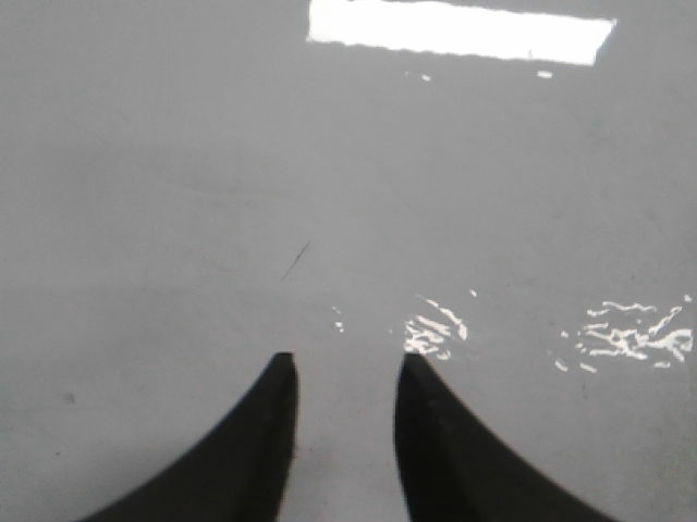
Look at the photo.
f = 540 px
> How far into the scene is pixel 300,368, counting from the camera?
About 19.6 centimetres.
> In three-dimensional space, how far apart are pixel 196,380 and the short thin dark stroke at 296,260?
About 5.5 centimetres.
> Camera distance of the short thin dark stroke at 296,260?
About 19.6 centimetres.
